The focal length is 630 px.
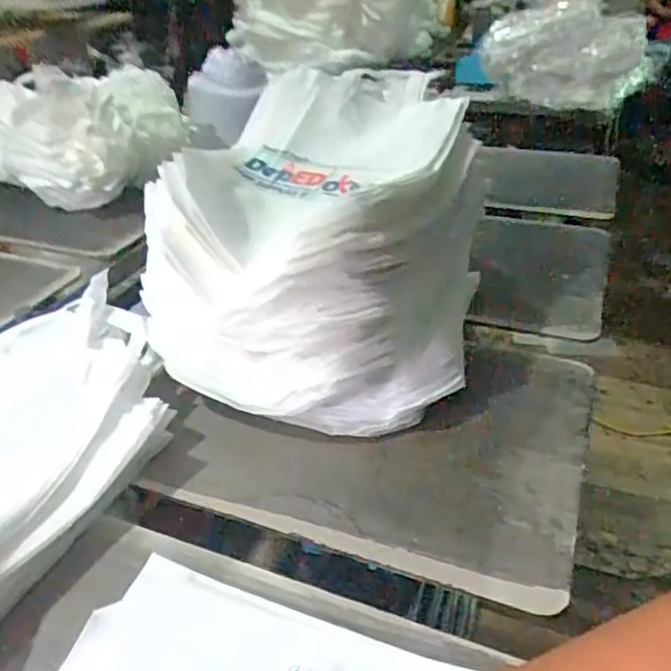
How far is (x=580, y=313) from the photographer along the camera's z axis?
1120 mm

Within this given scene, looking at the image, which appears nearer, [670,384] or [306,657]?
[306,657]

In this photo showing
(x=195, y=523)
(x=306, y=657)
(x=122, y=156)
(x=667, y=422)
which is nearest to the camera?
(x=306, y=657)

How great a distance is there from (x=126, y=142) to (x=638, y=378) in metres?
1.834

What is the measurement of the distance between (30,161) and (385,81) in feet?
2.538

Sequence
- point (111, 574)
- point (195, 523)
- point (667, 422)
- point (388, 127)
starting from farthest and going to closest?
point (667, 422) > point (388, 127) > point (195, 523) > point (111, 574)

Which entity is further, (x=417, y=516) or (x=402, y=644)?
(x=417, y=516)

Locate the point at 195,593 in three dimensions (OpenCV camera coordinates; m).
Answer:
(-0.127, 0.233, 0.573)

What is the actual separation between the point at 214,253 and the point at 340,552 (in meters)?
0.348

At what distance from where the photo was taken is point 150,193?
787 millimetres

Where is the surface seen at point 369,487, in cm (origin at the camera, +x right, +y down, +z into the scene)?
(3.6, 16.5, 68.9)

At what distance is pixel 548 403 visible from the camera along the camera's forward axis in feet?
2.692

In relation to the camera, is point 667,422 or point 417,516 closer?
point 417,516

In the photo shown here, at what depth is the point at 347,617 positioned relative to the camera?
56.5 centimetres

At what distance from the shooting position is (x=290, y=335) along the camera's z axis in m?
0.711

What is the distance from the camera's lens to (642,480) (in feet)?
6.201

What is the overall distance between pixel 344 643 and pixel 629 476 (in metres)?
1.615

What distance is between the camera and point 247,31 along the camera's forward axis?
250.8cm

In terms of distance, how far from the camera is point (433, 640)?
0.540 m

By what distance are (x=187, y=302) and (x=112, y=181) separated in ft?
2.444

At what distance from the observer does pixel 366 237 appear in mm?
694

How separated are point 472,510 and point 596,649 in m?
0.293

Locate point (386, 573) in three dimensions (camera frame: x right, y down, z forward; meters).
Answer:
(0.049, 0.229, 0.609)
